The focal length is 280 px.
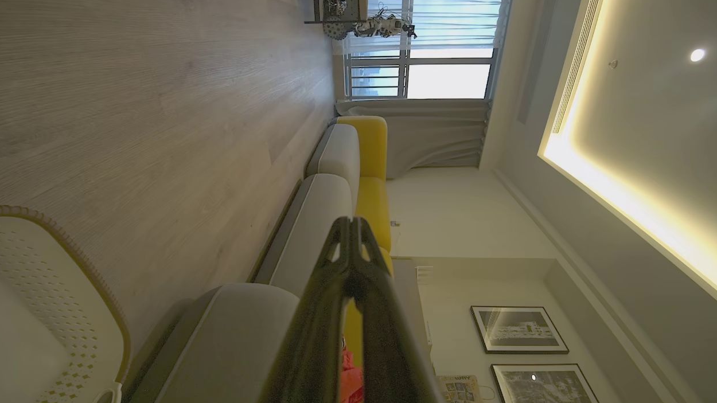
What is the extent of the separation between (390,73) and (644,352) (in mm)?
3689

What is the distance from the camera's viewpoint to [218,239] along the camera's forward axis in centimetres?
91.4

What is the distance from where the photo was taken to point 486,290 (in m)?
2.621

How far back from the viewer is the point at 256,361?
561 millimetres

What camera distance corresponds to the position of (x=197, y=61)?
776mm

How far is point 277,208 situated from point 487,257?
199.9 cm

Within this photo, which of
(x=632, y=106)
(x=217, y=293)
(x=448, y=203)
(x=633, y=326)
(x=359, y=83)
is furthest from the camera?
(x=359, y=83)

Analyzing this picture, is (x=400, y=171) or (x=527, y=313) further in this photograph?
(x=400, y=171)

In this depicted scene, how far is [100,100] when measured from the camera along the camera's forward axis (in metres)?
0.491

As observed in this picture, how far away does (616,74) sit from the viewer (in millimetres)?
2447

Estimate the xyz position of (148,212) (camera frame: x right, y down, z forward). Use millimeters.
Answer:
(-476, 25, 622)

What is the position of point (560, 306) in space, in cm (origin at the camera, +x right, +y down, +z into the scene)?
(180.0, 94.1, 248.7)

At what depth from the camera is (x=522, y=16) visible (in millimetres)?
3116

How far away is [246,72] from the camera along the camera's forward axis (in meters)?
1.096

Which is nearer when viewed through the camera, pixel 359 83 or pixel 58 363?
pixel 58 363

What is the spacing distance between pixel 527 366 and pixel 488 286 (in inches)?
28.72

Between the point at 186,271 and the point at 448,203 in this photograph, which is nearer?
the point at 186,271

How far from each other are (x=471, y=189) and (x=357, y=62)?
7.400 feet

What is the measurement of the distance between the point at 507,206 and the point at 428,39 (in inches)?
89.08

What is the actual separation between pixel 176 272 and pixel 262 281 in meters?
0.395

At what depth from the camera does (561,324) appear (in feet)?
7.702

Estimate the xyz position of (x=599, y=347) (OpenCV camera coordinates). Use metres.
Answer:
(1.834, 1.118, 2.085)

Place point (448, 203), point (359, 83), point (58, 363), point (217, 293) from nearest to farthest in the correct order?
point (58, 363), point (217, 293), point (448, 203), point (359, 83)
